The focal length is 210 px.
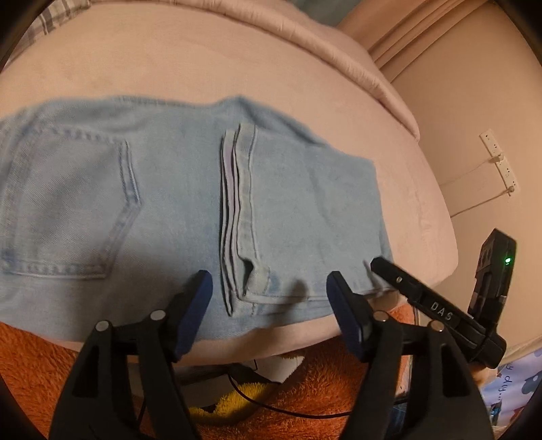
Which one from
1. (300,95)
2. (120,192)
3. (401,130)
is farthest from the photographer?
(401,130)

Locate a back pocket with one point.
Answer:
(65, 202)

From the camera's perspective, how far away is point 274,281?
0.123 m

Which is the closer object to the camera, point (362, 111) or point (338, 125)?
point (338, 125)

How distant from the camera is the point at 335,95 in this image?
37.5cm

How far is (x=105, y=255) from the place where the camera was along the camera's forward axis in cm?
8.3

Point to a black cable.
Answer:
(270, 407)

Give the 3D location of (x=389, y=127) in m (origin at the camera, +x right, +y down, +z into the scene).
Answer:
(0.361, -0.289, 0.513)

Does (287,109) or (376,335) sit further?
(287,109)

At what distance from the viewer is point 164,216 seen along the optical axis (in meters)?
0.108

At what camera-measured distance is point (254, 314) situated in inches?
4.50

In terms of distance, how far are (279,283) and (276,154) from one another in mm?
100

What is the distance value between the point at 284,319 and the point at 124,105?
0.635 feet

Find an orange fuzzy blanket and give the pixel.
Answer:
[41, 366]

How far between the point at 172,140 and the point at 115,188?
54 mm

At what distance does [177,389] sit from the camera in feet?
0.127

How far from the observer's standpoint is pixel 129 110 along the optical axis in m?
0.112

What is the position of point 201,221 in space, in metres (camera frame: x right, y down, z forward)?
(-0.041, 0.000, 0.119)

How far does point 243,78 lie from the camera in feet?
0.736

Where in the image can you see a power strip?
(498, 158)

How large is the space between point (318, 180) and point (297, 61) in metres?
0.390

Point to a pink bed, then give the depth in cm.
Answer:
(203, 68), 19.5 cm
